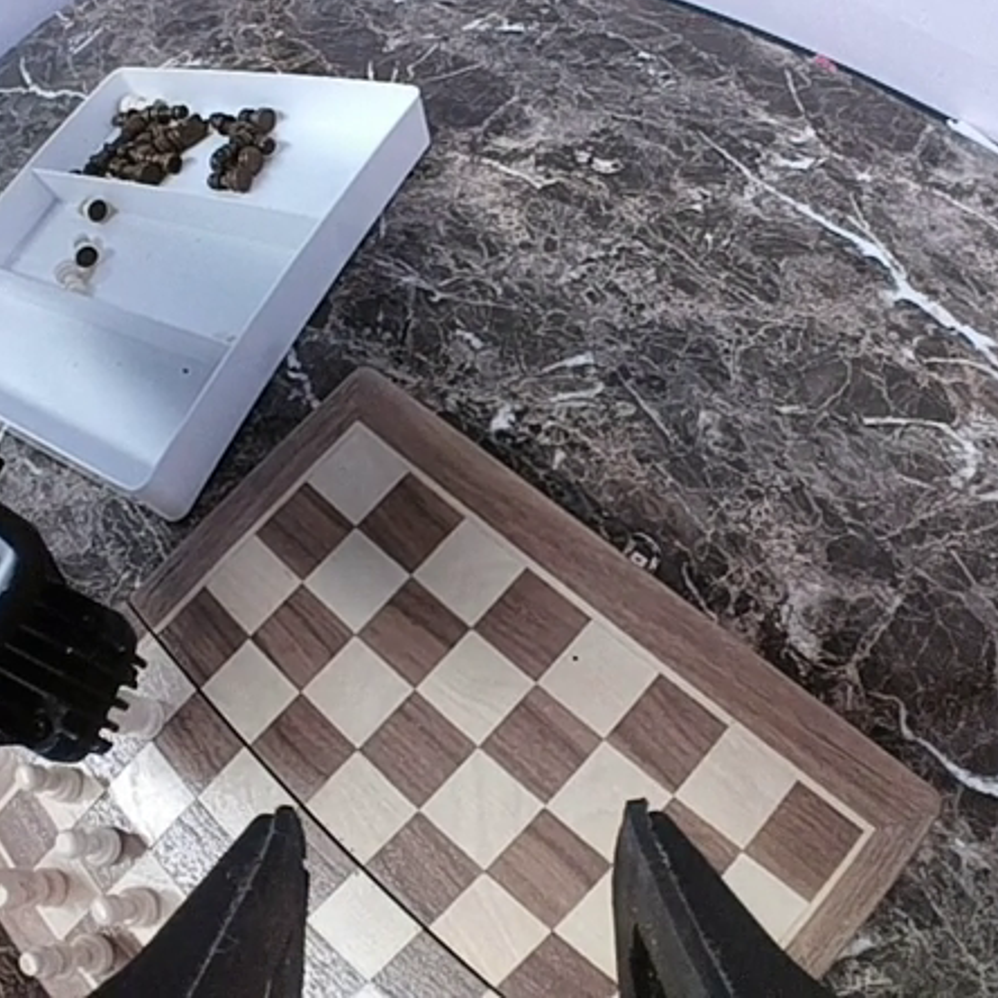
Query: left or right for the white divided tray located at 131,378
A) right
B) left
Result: B
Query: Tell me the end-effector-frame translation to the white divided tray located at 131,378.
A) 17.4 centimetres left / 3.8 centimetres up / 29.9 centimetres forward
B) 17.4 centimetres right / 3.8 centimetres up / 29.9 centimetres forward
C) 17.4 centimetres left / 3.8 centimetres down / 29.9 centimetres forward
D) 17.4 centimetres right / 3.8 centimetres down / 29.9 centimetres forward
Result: C
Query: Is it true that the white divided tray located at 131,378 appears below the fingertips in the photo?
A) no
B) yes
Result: A
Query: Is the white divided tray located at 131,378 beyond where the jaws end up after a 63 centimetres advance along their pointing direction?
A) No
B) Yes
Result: A
